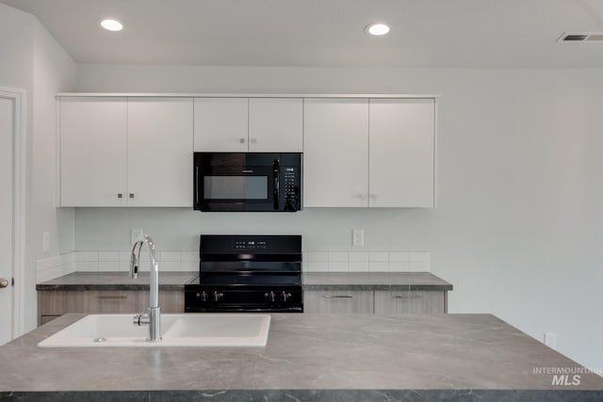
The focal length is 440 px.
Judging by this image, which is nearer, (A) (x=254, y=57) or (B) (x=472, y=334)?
(B) (x=472, y=334)

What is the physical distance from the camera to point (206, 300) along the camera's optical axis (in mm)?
2766

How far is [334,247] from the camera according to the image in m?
3.37

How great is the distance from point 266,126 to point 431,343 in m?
1.96

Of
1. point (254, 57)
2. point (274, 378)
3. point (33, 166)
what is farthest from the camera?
point (254, 57)

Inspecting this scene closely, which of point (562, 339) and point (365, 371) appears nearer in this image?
point (365, 371)

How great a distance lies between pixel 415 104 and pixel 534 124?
1.03 meters

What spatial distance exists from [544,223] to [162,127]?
2889 mm

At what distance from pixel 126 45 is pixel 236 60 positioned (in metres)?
0.75

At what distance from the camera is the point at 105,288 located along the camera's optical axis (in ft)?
9.07

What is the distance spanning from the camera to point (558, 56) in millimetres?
3164

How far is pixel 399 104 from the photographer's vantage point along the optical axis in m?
3.05

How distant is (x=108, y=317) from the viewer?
1.82 m

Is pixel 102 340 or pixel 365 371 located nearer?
pixel 365 371

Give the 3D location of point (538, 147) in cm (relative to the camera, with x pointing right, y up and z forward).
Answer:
(179, 41, 335)

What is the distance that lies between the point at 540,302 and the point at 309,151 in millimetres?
2109

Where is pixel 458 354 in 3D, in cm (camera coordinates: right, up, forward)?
(49, -48, 139)

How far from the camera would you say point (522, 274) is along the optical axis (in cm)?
337

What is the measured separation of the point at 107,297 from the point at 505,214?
9.42 ft

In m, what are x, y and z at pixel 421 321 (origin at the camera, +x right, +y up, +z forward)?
(0.48, -0.48, 1.77)

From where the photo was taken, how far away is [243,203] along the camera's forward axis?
2994 mm

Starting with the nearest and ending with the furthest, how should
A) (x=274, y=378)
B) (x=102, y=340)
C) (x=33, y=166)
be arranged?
(x=274, y=378), (x=102, y=340), (x=33, y=166)

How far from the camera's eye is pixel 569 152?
335 centimetres
